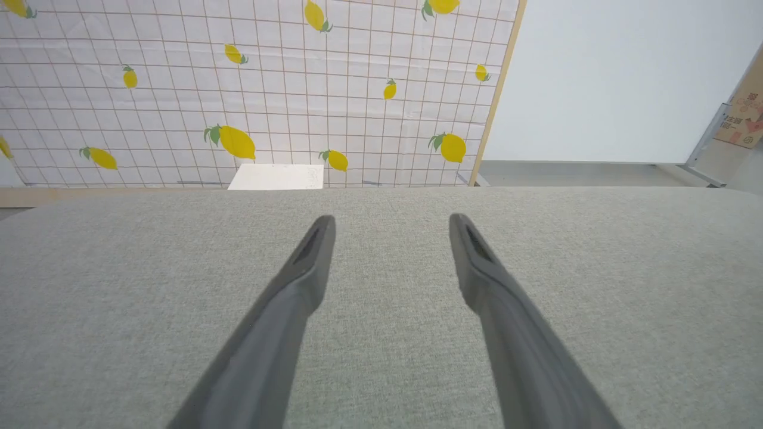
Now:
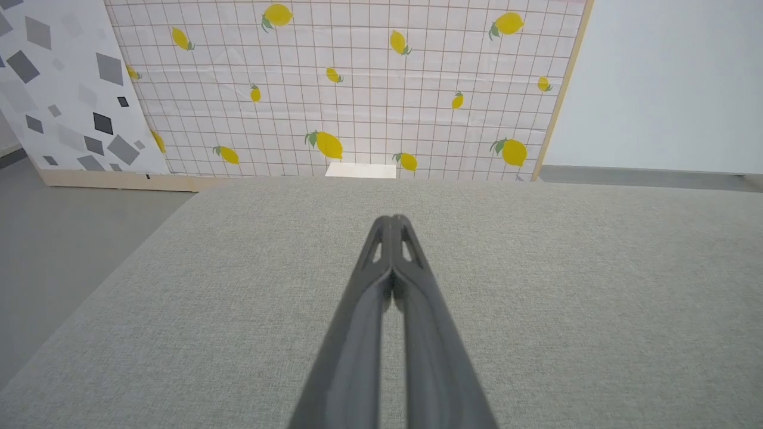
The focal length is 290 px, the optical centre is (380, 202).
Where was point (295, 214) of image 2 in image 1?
[115, 267]
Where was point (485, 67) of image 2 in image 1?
[419, 51]
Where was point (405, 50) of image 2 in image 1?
[325, 26]
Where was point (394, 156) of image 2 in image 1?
[321, 154]
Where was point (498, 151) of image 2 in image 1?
[437, 147]
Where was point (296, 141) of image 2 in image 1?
[193, 138]
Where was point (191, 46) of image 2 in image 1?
[31, 13]
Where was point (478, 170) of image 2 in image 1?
[417, 168]
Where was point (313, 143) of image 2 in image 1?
[216, 140]
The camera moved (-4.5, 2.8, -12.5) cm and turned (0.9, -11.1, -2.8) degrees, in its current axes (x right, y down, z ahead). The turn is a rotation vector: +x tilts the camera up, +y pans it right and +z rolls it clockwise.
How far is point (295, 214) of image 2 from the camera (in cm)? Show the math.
Same point in image 1: (115, 267)
Lens distortion: too large to triangulate
Depth ≈ 35.8 cm
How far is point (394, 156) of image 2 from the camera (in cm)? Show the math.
Same point in image 1: (321, 154)
Lens distortion: small
Without the rotation = (321, 154) rotated by (-0.9, 11.1, 2.8) degrees = (380, 158)
Shift in x = 380 - 394 = -14 px
Pixels from centre = 380 - 380 = 0 px
Depth = (focal length × move right - pixels from centre × move ahead) / shift = (290 × (-4.5) - 0 × (-12.5)) / (-14) = (-1305 - 0) / (-14) = -1305 / (-14) = 93.2 cm
